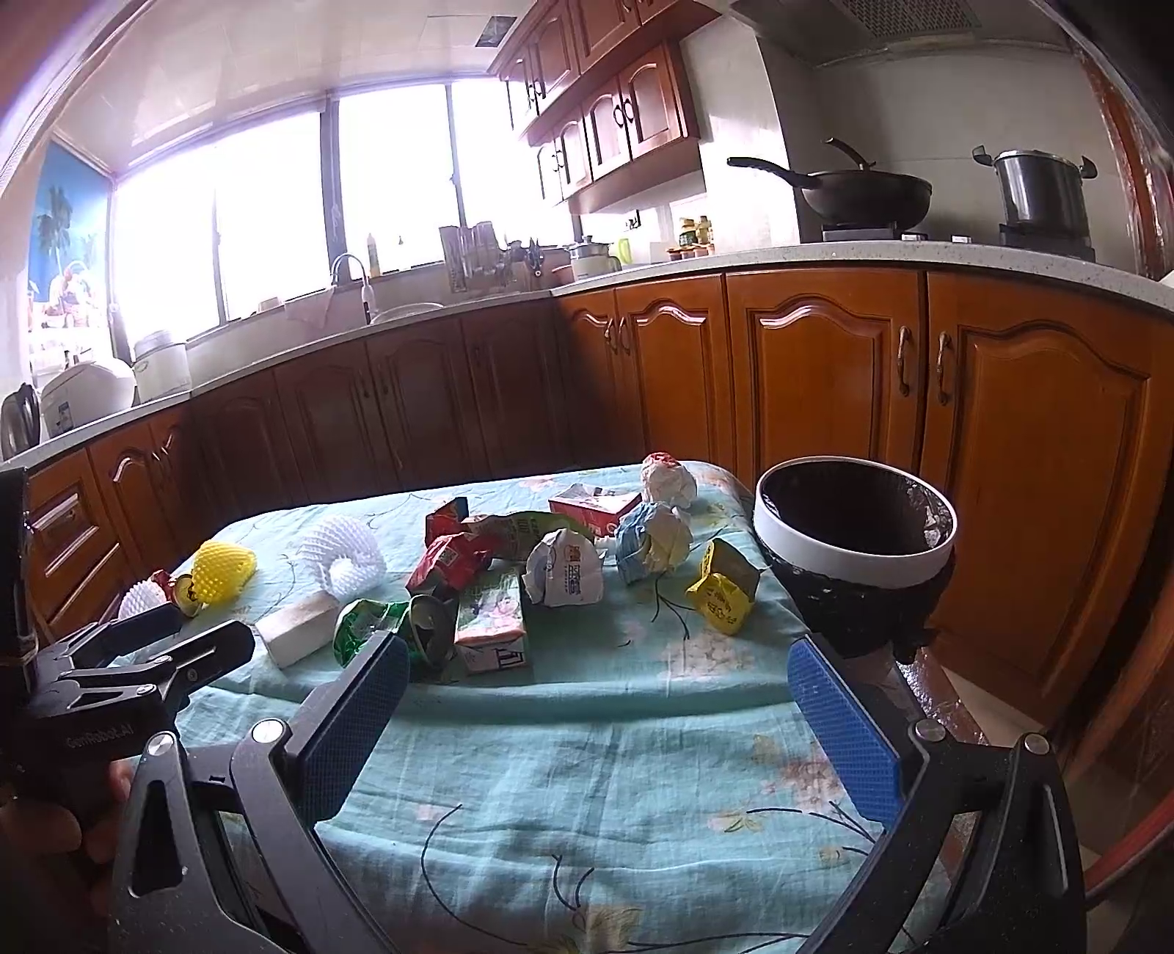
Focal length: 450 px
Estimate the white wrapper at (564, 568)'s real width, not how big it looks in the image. roughly 5.2 centimetres
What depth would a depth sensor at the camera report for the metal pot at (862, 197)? Estimated at 64.3 centimetres.
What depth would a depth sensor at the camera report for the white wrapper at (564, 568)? About 30.5 centimetres from the camera.
